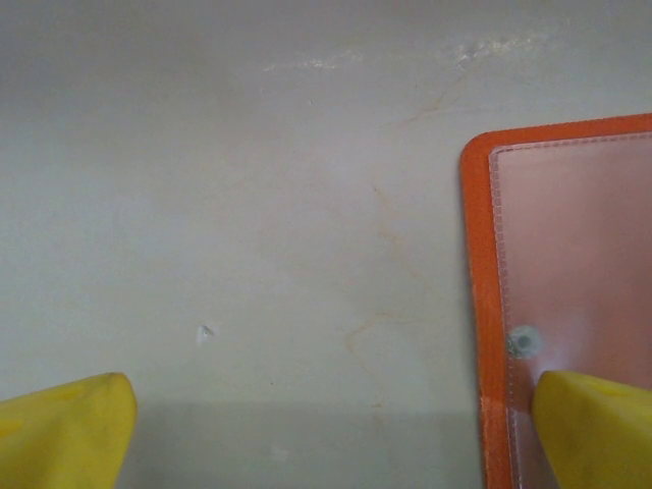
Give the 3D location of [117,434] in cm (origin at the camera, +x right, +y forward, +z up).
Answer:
(-4.6, 8.8, -4.2)

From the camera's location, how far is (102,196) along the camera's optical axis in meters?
0.118

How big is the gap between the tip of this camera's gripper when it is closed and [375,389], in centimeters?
1.4

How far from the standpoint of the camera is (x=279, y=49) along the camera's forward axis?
0.110 m

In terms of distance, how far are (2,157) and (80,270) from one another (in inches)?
1.80

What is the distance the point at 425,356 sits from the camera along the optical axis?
10.1 centimetres

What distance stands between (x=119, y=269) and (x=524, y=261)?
110mm

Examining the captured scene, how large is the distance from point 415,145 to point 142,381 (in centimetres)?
10.0

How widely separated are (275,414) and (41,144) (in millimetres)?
107

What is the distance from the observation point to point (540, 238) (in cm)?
9.7

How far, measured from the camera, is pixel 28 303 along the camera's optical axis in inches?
4.74

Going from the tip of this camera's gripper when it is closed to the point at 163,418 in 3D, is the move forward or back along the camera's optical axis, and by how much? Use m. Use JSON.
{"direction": "forward", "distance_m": 0.018}

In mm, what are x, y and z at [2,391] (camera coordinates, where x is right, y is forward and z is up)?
(-98, 121, -45)

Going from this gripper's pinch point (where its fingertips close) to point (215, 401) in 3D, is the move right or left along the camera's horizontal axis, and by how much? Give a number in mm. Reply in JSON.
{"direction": "left", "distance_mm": 32}

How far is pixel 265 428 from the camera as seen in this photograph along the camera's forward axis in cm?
10.7

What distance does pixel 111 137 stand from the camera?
0.118 m

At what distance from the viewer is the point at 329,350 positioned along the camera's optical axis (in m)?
0.105

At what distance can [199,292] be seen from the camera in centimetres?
11.1

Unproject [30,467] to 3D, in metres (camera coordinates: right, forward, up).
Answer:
(-0.048, 0.064, -0.036)

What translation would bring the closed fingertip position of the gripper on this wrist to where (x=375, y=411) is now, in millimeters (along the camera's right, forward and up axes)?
(11, 9, -8)

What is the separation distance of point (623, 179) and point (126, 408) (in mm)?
129
